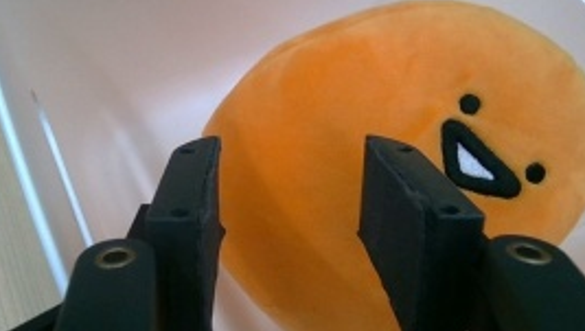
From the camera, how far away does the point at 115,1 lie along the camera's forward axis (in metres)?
0.189

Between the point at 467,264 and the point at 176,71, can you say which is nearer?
the point at 467,264

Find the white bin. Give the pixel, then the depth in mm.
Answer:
(5, 97), 100 mm

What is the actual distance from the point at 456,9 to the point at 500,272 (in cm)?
10.8

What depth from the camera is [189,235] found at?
0.242 ft

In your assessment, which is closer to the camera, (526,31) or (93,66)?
(526,31)

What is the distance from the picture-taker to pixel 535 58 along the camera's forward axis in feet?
0.472

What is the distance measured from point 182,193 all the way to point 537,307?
0.054 meters

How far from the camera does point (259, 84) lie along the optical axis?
0.531 ft

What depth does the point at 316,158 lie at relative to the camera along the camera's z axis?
14.8 centimetres

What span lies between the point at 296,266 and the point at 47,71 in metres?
0.119

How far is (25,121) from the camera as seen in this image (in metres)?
0.113

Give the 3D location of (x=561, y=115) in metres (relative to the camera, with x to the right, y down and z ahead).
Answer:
(0.077, -0.015, 0.142)

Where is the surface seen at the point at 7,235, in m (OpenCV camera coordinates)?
(-0.141, 0.035, 0.226)

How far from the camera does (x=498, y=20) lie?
14.9 centimetres

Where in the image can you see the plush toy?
(402, 130)

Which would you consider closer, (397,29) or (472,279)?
(472,279)

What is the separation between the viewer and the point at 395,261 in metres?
0.090
